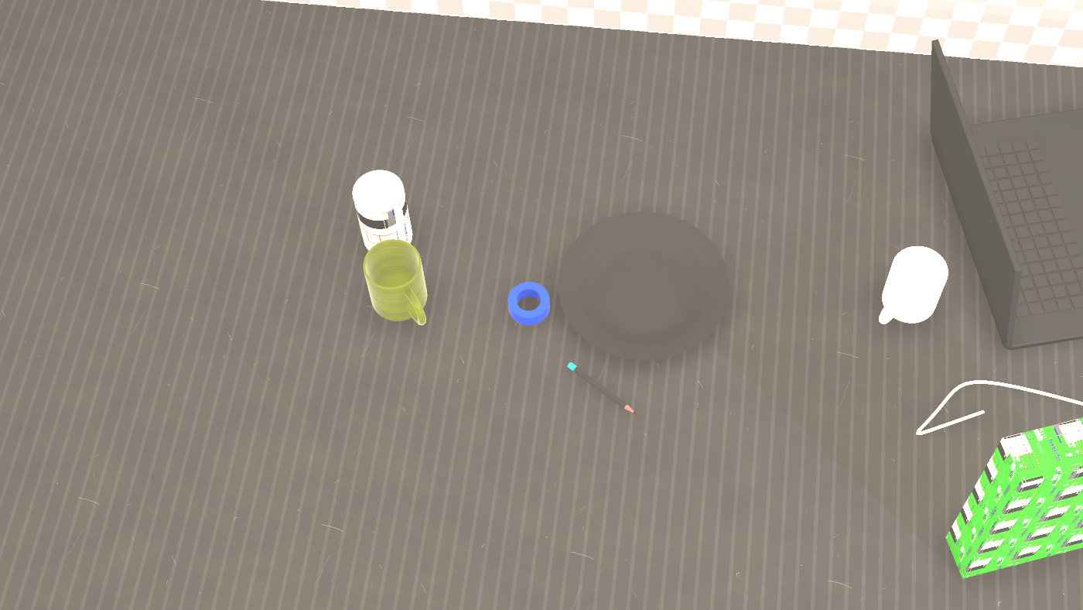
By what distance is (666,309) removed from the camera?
2006 mm

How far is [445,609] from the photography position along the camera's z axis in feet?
5.978

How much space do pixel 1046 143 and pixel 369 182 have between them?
0.921m

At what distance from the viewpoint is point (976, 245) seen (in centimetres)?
198.4

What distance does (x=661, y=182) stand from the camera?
210.6 centimetres

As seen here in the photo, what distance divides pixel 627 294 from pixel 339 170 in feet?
1.452

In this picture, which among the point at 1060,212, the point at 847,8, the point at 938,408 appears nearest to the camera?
the point at 938,408

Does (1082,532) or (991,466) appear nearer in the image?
(991,466)

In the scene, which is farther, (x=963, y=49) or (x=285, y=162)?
(x=963, y=49)

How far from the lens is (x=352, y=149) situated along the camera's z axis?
214.6 cm

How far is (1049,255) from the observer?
79.47 inches

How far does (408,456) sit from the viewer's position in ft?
6.296

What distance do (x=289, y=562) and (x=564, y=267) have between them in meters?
0.517

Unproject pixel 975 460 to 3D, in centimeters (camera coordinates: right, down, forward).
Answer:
(53.4, 19.1, 189.6)

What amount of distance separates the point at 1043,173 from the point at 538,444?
784 millimetres

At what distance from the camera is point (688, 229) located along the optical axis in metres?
2.047

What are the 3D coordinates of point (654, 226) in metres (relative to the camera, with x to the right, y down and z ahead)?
(0.150, -0.105, 2.056)
